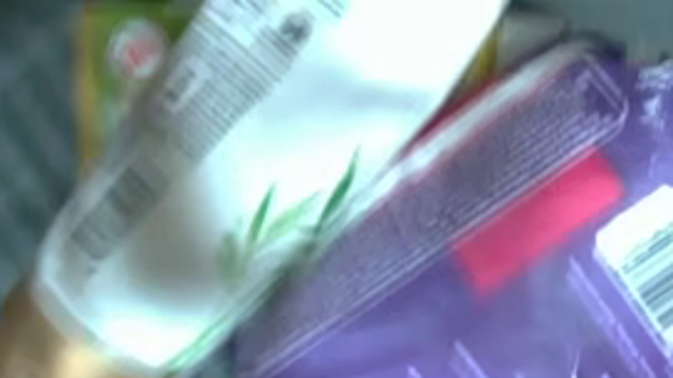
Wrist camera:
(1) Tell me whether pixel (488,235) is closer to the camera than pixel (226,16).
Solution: Yes.
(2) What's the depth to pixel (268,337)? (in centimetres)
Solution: 18.9 cm.
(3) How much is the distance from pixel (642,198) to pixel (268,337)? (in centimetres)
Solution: 9.0 cm.
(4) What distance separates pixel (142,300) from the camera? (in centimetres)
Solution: 19.1 cm.
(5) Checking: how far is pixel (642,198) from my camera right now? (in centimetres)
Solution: 16.6 cm.
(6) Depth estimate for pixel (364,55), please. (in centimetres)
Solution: 18.9 cm.
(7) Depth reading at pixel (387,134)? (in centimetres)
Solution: 18.9 cm.
